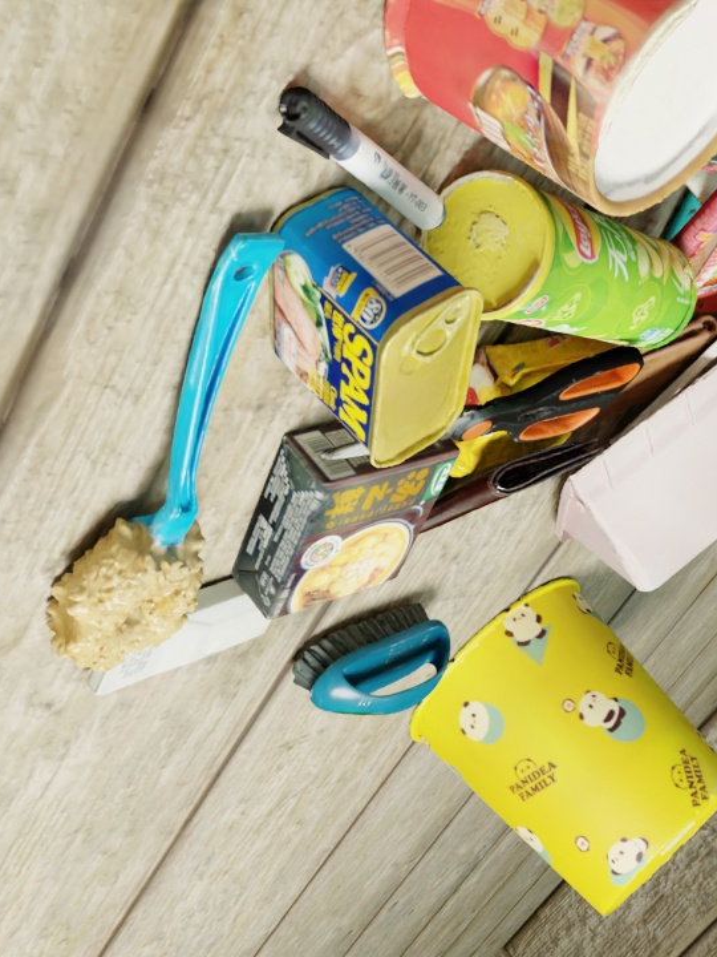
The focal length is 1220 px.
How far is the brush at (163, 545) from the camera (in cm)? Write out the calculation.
Edges: (284, 243), (72, 662)
Real size parallel to the image plane ~ 22.0 cm
Size in the image = sqrt((284 - 72)**2 + (662 - 243)**2) = 470 px
Depth = focal length * real size / size in the image = 1220 * 22.0 / 470 = 57.1 cm
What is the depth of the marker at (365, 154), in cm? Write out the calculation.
Edges: (279, 99), (444, 215)
Real size parallel to the image plane ~ 8.7 cm
Size in the image = sqrt((444 - 279)**2 + (215 - 99)**2) = 202 px
Depth = focal length * real size / size in the image = 1220 * 8.7 / 202 = 52.5 cm
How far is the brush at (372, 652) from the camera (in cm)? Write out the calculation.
Edges: (296, 684), (446, 628)
Real size parallel to the image plane ~ 11.9 cm
Size in the image = sqrt((446 - 296)**2 + (684 - 628)**2) = 160 px
Depth = focal length * real size / size in the image = 1220 * 11.9 / 160 = 90.7 cm
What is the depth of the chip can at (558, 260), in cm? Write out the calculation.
Edges: (443, 200), (695, 311)
Real size parallel to the image plane ~ 15.3 cm
Size in the image = sqrt((695 - 443)**2 + (311 - 200)**2) = 275 px
Depth = focal length * real size / size in the image = 1220 * 15.3 / 275 = 67.9 cm
